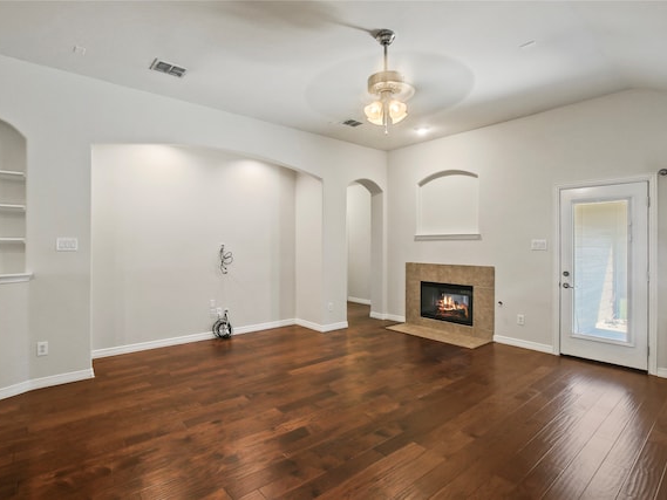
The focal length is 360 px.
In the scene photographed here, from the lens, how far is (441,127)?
5315 mm

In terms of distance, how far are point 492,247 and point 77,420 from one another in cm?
524

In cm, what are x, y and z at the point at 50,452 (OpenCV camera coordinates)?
(-188, 135, 230)

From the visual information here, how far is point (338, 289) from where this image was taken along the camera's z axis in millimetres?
5933

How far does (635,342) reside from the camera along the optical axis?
13.4 feet

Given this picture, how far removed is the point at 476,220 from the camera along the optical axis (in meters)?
5.56

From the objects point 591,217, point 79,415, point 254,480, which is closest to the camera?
point 254,480

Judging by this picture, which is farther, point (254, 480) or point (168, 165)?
point (168, 165)

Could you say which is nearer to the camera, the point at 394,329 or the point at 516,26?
the point at 516,26

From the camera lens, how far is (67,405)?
298cm

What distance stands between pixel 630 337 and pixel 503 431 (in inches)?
99.6

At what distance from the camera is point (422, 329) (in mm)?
5853

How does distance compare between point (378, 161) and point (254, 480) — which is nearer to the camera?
point (254, 480)

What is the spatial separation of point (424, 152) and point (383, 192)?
3.33 feet

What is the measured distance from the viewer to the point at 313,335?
5453 mm

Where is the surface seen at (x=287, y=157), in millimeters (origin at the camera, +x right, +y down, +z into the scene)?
(-682, -1371, 5251)

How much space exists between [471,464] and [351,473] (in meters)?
0.77

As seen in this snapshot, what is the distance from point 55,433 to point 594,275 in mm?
5543

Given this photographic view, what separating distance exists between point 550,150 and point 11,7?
5.64m

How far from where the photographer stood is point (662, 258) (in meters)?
3.90

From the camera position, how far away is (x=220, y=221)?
5.34m

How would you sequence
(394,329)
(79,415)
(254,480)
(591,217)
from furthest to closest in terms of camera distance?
(394,329)
(591,217)
(79,415)
(254,480)

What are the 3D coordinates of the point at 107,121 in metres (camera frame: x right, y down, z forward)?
(-2.44, -1.39, 3.74)
